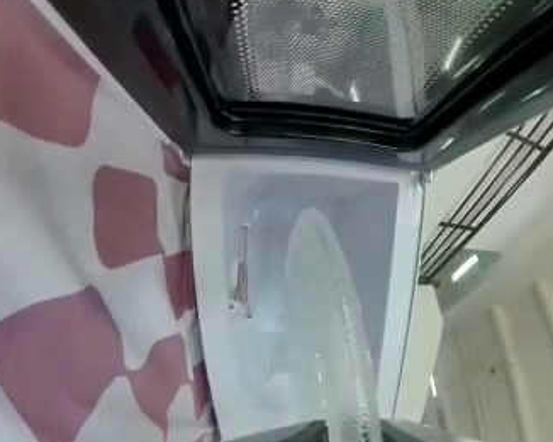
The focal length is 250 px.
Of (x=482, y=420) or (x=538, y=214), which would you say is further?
(x=482, y=420)

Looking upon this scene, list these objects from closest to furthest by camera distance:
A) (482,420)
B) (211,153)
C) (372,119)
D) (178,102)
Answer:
(178,102), (372,119), (211,153), (482,420)

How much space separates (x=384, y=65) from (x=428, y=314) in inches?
161.32

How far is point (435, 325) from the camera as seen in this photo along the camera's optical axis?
314.2cm

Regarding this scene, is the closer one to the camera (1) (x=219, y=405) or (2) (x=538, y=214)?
(1) (x=219, y=405)

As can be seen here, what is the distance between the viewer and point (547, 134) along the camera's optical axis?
1870 millimetres

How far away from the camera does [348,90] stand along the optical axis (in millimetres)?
181

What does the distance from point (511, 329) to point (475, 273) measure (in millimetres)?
1534

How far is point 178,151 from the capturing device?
10.52 inches

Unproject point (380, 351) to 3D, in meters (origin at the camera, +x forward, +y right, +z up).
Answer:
(0.252, 0.117, -0.149)

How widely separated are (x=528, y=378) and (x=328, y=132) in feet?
18.813

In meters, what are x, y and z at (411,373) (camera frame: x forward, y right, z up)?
(2.719, 1.787, -2.038)

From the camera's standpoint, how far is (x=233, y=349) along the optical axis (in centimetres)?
26.2

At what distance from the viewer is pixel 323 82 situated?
17.9 centimetres

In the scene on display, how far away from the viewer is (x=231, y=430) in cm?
25.8

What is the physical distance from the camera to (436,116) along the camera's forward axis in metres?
0.163

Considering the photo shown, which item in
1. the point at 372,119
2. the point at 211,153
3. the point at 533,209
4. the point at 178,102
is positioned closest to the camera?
the point at 178,102

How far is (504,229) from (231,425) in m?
4.262

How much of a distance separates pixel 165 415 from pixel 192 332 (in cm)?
9.8

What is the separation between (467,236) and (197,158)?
4.015m

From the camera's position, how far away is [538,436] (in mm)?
1834

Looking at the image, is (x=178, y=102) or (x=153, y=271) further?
(x=153, y=271)

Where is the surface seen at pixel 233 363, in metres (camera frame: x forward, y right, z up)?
(0.261, -0.055, -0.153)
